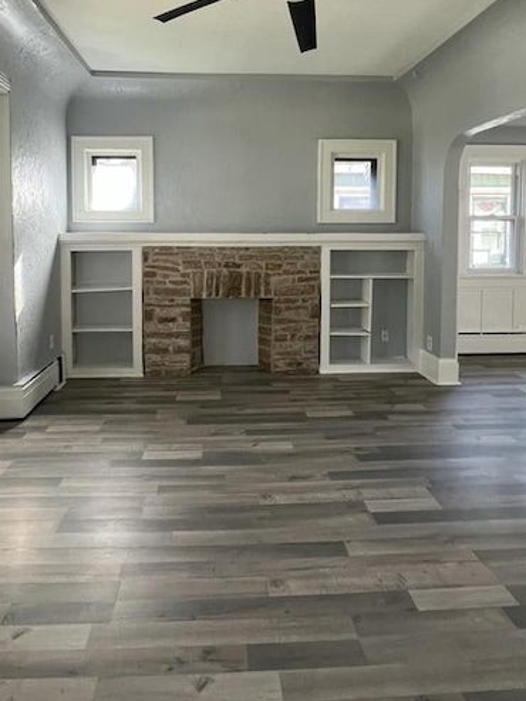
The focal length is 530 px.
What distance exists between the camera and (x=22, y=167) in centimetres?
383

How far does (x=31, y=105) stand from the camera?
12.9 ft

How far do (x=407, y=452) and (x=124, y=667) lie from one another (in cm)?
221

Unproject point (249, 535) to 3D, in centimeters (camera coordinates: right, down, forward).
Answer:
(-7, 82, 266)

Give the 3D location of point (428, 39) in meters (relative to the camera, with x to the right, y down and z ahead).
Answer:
(1.28, -2.42, 3.79)

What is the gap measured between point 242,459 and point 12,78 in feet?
10.2

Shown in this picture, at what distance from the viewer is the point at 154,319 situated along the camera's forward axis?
516cm

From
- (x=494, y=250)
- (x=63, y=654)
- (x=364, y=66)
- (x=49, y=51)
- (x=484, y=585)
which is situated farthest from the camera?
(x=494, y=250)

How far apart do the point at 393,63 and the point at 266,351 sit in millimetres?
2974

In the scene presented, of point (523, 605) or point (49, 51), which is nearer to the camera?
point (523, 605)

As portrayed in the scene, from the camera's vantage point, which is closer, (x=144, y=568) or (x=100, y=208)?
(x=144, y=568)

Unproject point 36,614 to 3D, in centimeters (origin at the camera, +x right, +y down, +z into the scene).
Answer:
(-84, 94, 213)

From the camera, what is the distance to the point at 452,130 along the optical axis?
14.3 ft

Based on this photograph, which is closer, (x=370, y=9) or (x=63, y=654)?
(x=63, y=654)

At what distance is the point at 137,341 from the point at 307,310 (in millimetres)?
1704

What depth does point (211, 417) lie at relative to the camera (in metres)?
4.21

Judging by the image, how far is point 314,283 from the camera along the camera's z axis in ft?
17.1

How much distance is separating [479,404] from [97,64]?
439cm

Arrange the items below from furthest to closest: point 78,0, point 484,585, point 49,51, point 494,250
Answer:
1. point 494,250
2. point 49,51
3. point 78,0
4. point 484,585

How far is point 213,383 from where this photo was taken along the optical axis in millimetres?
5066

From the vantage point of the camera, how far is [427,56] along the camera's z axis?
418 cm

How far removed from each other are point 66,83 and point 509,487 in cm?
462

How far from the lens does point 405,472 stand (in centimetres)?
332
